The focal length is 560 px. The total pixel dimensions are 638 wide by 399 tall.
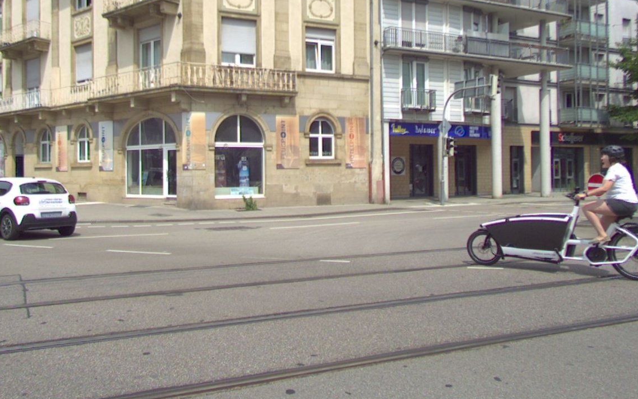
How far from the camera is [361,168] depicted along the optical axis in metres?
25.4

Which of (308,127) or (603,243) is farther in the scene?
(308,127)

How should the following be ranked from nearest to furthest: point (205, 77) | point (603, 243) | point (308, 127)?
point (603, 243) < point (205, 77) < point (308, 127)

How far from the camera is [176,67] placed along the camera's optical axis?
21647 millimetres

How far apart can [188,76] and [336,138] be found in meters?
7.32

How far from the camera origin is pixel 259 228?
15610 millimetres

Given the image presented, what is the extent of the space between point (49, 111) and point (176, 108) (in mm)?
8982

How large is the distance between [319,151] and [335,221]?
7.10 metres

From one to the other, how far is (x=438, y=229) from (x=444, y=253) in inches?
186

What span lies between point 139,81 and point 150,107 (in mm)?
1337

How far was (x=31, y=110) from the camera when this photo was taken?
26.4 m

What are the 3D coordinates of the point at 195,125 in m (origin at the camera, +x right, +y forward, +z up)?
(-4.81, 21.26, 2.80)

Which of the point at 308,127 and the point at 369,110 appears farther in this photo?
the point at 369,110

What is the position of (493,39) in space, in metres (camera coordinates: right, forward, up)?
(8.88, 29.22, 7.95)

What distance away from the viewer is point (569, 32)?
37.8 m

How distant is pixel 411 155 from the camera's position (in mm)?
32742

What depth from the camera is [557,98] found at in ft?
127

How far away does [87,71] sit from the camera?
2545 centimetres

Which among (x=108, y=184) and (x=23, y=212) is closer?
(x=23, y=212)

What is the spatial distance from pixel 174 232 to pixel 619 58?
39.0 meters

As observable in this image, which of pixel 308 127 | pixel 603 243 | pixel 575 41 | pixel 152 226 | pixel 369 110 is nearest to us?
pixel 603 243

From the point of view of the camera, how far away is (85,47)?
83.9ft

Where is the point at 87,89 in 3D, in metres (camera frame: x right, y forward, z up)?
(-10.61, 24.32, 4.89)
